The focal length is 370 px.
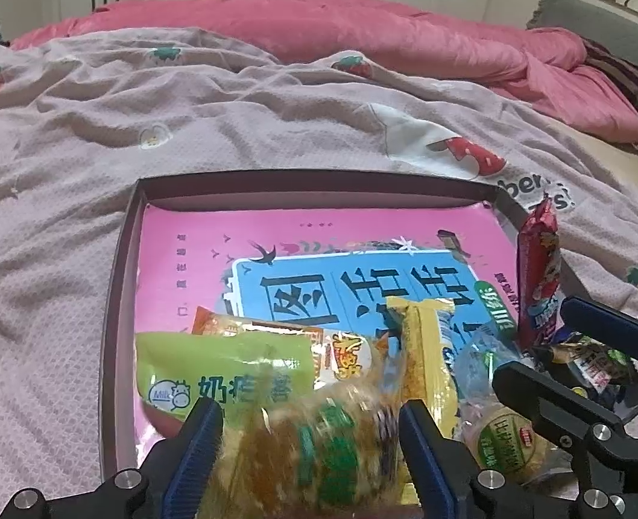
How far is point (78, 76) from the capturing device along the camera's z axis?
1.153 feet

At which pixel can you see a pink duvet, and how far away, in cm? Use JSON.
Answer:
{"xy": [322, 29], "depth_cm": 56.3}

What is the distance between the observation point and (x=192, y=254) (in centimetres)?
21.9

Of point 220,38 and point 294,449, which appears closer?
point 294,449

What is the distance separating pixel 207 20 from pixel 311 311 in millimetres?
552

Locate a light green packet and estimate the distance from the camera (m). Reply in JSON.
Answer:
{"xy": [225, 373], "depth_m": 0.137}

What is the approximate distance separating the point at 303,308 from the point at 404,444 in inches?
4.58

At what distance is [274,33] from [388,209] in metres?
0.434

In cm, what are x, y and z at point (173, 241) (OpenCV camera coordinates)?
(-9.1, -1.3, 22.2)

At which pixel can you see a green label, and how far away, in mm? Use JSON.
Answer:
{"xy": [337, 463], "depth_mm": 100}

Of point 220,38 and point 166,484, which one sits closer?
point 166,484

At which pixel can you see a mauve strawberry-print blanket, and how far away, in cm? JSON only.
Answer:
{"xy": [20, 210], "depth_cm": 20.9}

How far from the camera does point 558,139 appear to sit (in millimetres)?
485

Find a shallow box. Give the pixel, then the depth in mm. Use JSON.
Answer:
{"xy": [322, 184], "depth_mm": 271}

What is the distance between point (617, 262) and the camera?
0.967 feet

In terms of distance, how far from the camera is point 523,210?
0.944 feet

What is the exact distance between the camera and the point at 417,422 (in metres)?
0.096

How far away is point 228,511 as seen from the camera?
0.348 feet

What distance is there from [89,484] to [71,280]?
12.0 centimetres

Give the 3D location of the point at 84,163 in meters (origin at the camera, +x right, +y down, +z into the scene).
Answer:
(-0.199, -0.089, 0.267)

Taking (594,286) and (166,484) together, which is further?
(594,286)

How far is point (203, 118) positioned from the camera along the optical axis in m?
0.342

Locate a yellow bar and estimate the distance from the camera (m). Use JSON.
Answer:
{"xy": [427, 349], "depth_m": 0.166}
